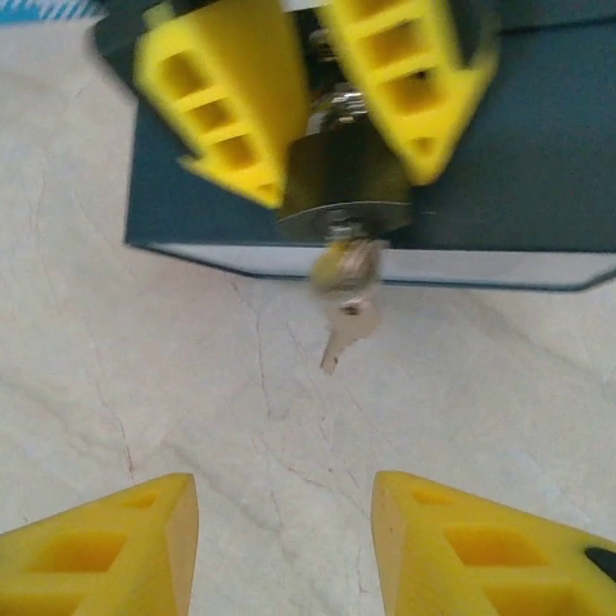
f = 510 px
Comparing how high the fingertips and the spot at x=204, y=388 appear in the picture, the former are lower.
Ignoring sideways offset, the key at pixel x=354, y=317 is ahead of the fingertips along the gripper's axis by 3.9 cm.
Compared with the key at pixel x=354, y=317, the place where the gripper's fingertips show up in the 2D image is lower.
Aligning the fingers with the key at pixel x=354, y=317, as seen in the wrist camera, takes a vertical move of 1.8 cm up.
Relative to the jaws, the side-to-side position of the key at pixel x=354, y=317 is 1.7 cm to the right.
